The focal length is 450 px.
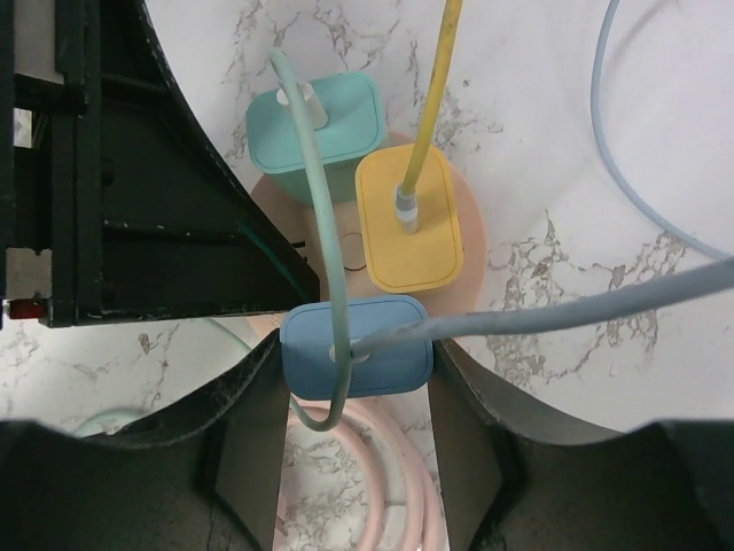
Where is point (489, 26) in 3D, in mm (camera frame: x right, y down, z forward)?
(56, -113, 202)

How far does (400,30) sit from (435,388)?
171mm

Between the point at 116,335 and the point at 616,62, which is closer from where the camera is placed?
the point at 616,62

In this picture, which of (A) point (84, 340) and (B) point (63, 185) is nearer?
(B) point (63, 185)

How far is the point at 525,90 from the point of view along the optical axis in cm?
19.6

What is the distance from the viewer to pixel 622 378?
0.18 m

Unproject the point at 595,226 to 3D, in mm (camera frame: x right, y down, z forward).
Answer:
(96, -21, 185)

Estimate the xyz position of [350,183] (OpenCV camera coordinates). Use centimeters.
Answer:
(-0.5, -3.5, 16.9)

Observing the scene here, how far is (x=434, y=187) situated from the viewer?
0.13 meters

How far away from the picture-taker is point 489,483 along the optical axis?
0.07m

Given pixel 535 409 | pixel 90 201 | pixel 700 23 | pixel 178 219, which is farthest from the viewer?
pixel 700 23

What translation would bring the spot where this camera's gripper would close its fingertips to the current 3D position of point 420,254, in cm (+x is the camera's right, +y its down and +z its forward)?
(1.8, -2.7, -1.7)

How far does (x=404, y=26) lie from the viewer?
0.21 meters

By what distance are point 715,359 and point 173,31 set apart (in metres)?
0.30

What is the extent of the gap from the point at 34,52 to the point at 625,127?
20.1 cm

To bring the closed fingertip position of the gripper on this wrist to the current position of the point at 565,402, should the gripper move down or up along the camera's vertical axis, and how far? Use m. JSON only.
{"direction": "down", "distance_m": 0.030}

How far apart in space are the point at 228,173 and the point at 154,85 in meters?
0.03

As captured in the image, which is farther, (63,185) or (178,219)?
(178,219)

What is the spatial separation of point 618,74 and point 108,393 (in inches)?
11.07

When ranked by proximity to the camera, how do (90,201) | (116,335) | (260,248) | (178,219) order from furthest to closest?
(116,335) > (260,248) > (178,219) > (90,201)

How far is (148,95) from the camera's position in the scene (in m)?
0.12

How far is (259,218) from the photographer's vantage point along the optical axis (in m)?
0.15

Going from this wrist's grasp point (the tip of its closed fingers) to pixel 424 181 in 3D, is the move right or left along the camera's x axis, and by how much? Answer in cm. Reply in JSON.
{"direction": "right", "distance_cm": 2.0}

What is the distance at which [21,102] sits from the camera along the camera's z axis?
9.4 cm

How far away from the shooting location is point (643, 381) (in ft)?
0.58

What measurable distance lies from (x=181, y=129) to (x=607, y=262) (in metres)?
0.17

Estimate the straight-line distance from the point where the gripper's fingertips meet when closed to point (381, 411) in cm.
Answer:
6.1
